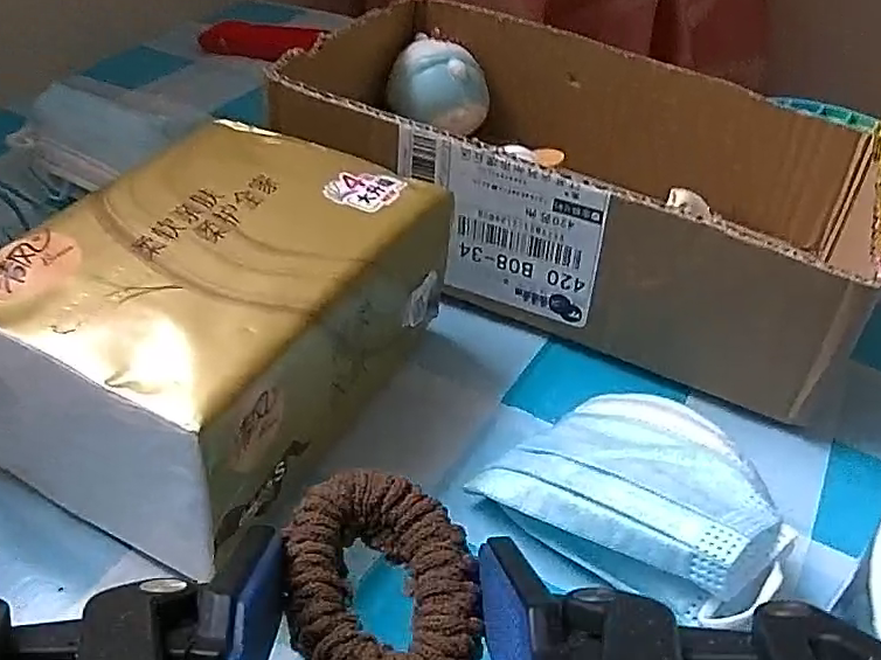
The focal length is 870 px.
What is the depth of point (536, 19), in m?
0.589
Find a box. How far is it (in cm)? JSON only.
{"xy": [753, 306], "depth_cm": 26.5}
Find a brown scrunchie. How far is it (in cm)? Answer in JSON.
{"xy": [383, 512], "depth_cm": 15.0}
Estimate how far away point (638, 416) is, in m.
0.249
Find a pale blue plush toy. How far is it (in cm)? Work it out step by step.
Position in the image: (435, 85)
Endpoints: (393, 67), (489, 101)
Size in the image = sqrt((489 - 393)^2 + (101 - 67)^2) = 102 px
Physical size ≈ 4.6 cm
Distance from the camera = focal length * physical size / size in the image = 870 * 4.6 / 102 = 39.2 cm
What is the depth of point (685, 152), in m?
0.377
